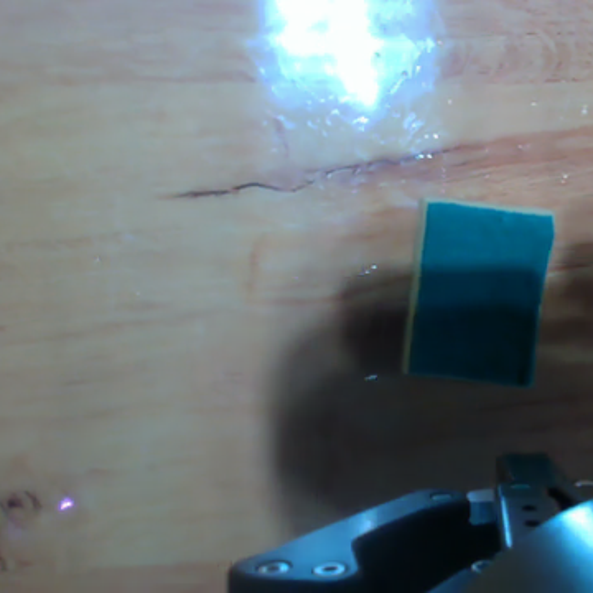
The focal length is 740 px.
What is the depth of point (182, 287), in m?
0.410
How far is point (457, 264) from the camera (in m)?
0.415
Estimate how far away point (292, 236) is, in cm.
40.9
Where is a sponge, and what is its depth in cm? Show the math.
Position in the image: (483, 244)
Edges: (469, 379), (488, 207)
Size in pixels = √((488 - 469)² + (379 - 207)²) = 173 px
Actual size ≈ 9.9 cm
Distance = focal length · actual size / size in pixels = 740 · 9.9 / 173 = 42.3 cm
